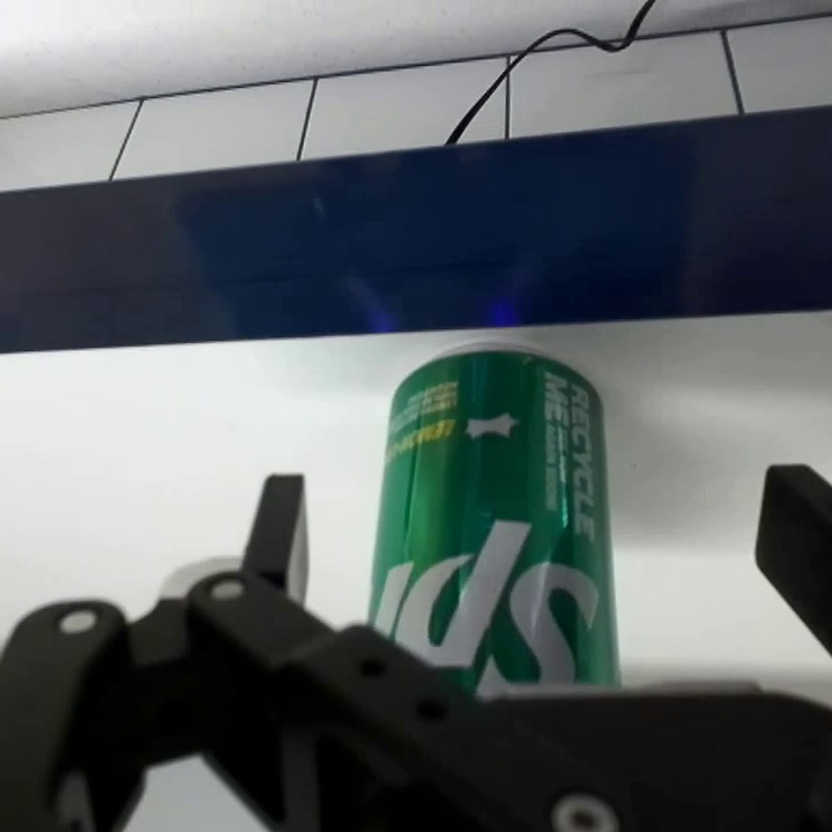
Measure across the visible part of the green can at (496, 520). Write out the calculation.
Actual size ≈ 5.4 cm
Endpoints: (377, 527), (607, 515)
Apparent size = √((607 - 377)² + (527 - 515)²) = 230 px
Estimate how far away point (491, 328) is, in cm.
20.9
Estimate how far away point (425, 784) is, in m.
0.079
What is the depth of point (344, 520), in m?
0.302
